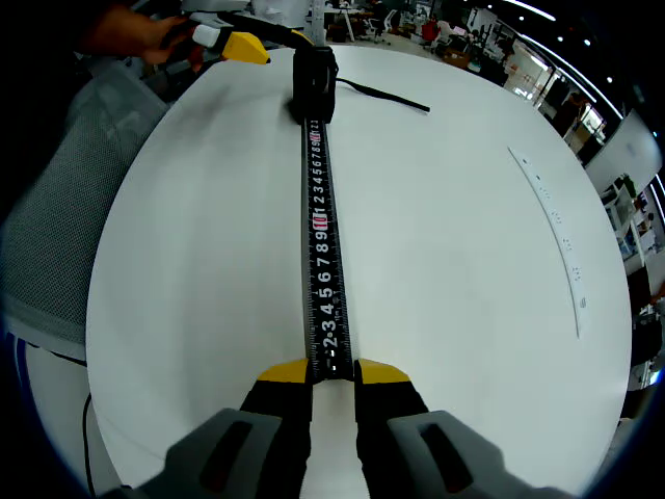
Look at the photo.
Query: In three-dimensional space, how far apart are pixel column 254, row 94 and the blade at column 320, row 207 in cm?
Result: about 24.6 cm
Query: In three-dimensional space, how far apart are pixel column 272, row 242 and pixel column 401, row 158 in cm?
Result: about 14.4 cm
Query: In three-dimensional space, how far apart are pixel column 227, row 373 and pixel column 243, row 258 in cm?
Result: about 8.1 cm
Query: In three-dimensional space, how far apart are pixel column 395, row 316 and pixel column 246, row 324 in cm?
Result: about 9.7 cm
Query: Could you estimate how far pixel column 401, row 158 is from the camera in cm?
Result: about 19.2 cm
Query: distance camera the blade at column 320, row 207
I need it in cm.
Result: about 15.4 cm
